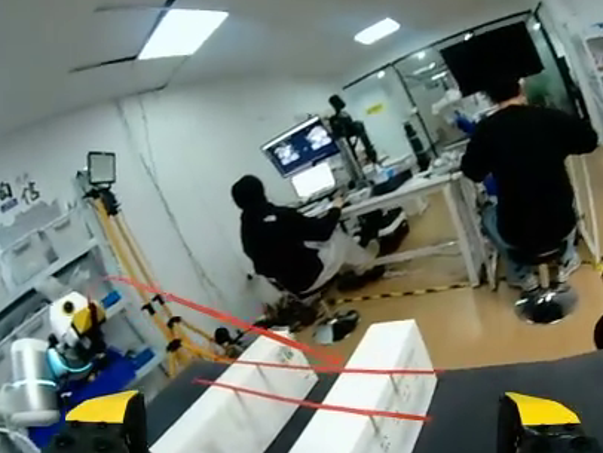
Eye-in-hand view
Question: Looking at this photo, what's the depth of pixel (281, 155)? No need to be exact.
Answer: roughly 262 cm

Question: Looking at this photo, what's the depth of pixel (377, 86)? No need to be exact.
Answer: roughly 535 cm

Question: Looking at this photo, what's the depth of pixel (348, 150)? No need to be exact.
Answer: roughly 317 cm

Question: Looking at this photo, what's the depth of pixel (165, 137)? No need to be exact.
Answer: roughly 281 cm

